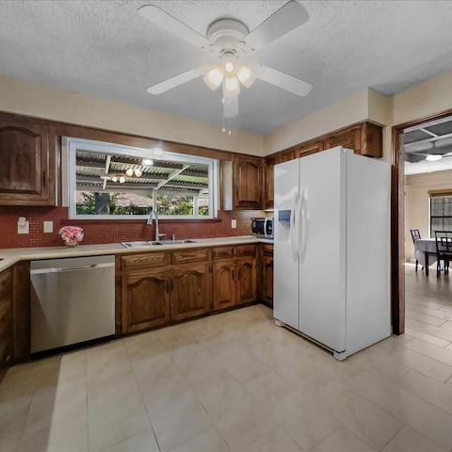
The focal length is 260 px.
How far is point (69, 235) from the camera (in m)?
2.611
